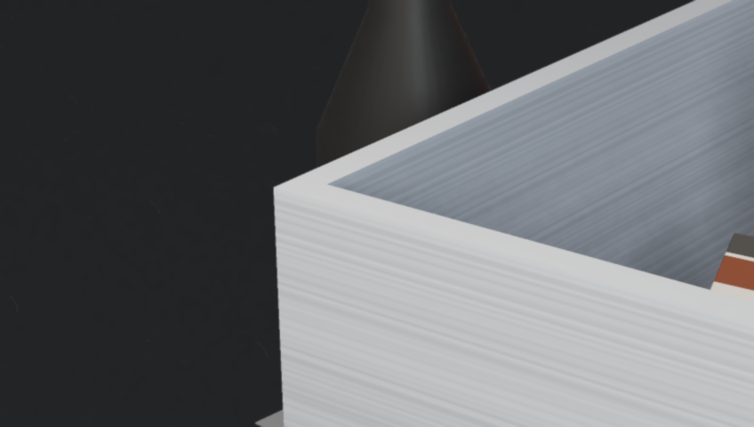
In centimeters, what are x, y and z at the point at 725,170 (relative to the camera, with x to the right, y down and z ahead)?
(14.7, -1.8, 96.5)

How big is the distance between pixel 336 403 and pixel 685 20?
9.73 inches

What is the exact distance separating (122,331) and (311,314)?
2.050 metres

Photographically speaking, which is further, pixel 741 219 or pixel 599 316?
pixel 741 219

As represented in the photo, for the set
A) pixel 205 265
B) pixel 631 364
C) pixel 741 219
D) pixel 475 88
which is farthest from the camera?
pixel 205 265

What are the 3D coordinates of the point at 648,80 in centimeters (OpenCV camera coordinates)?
(10.7, -5.2, 90.0)

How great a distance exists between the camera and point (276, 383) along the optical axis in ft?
8.661

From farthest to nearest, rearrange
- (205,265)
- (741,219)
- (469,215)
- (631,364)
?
(205,265), (741,219), (469,215), (631,364)

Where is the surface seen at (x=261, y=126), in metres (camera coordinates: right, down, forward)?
(-0.175, -0.132, 3.464)

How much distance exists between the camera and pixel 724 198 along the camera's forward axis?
0.969m

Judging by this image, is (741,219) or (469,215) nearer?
(469,215)

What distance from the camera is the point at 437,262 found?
0.715 m

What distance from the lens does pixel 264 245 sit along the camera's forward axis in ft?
9.939

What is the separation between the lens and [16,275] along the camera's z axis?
116.30 inches

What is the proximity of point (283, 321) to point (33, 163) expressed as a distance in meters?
2.616

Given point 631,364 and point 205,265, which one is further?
point 205,265

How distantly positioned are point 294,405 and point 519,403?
99 millimetres

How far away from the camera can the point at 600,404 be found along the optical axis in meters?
0.690

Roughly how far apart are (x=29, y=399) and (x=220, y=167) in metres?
0.762

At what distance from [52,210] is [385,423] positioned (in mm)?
2454

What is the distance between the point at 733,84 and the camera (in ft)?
3.131

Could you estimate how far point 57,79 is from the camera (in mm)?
3699

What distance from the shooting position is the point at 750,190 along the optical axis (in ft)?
3.237
